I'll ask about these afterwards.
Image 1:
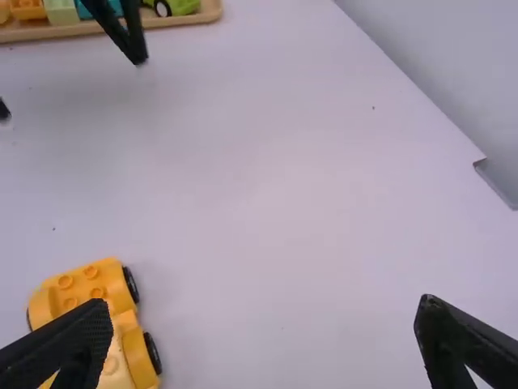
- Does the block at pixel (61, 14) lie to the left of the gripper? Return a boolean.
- true
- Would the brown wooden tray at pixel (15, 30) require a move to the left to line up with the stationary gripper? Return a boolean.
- false
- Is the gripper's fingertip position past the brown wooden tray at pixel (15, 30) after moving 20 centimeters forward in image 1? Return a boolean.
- false
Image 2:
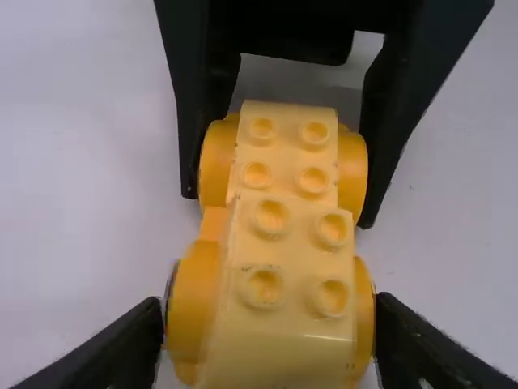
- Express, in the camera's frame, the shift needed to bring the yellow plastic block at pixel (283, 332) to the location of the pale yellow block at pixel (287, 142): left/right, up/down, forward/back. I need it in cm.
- right 0.3 centimeters / up 4.7 centimeters / forward 2.9 centimeters
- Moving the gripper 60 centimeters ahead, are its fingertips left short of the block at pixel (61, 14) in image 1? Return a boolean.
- false
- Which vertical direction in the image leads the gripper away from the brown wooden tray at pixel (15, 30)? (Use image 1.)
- down
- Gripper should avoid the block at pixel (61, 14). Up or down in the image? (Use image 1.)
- down
